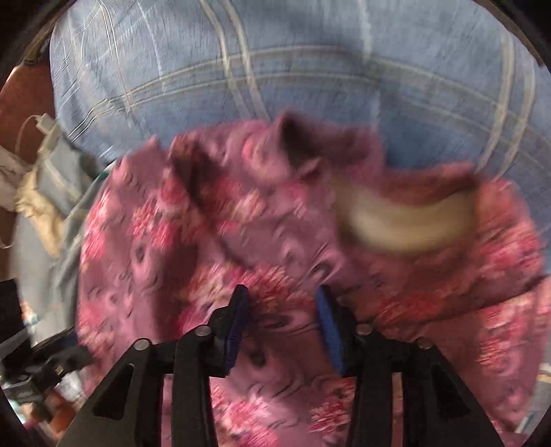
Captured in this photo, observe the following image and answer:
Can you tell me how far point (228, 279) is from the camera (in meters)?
0.114

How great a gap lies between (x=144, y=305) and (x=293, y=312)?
0.295ft

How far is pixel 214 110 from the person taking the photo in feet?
0.416

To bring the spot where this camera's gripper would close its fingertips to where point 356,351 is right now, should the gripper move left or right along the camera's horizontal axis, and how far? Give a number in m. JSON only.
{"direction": "right", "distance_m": 0.028}

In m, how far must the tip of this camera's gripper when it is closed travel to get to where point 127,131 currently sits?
0.241

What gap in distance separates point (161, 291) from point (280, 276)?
73 millimetres

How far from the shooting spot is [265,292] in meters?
0.111

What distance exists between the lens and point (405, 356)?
0.201 ft

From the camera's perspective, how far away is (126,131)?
17.7 cm

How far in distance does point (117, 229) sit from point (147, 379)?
0.114 m

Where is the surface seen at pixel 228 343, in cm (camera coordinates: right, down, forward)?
(-2.0, 4.3, 7.3)

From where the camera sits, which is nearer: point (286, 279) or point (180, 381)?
point (180, 381)

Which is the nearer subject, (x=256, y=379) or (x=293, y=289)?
(x=256, y=379)

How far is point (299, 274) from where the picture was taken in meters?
0.113

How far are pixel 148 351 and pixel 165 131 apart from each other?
18.4 cm

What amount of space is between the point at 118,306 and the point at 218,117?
0.154 m

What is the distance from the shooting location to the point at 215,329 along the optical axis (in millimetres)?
79

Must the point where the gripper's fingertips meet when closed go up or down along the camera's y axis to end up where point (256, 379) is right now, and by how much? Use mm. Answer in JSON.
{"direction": "down", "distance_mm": 33}

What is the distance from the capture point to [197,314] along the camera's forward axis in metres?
0.110

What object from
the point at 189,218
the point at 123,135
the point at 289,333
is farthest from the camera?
the point at 123,135

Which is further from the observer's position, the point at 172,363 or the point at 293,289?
the point at 293,289

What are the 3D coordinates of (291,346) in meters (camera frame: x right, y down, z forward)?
(0.006, 0.057, 0.097)

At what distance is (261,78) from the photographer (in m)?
0.095

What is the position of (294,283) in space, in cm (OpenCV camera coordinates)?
(0.8, 2.7, 11.3)

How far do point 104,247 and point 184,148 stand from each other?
0.317 ft

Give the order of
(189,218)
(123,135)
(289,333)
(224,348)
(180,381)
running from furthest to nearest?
(123,135) → (189,218) → (289,333) → (224,348) → (180,381)

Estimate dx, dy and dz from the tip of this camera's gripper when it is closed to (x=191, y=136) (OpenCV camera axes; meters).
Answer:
(-0.066, -0.108, 0.005)
